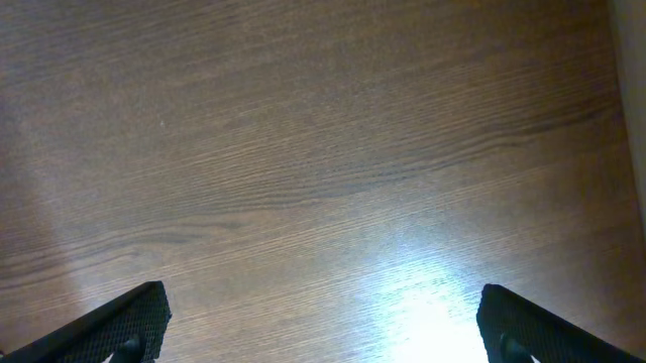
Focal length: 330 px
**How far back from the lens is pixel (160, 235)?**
296 millimeters

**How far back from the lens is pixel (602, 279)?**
317 millimeters

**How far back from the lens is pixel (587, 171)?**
307 millimeters

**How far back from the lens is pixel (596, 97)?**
301 millimeters

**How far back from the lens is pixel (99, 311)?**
73 millimeters

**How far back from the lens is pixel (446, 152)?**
299 millimeters

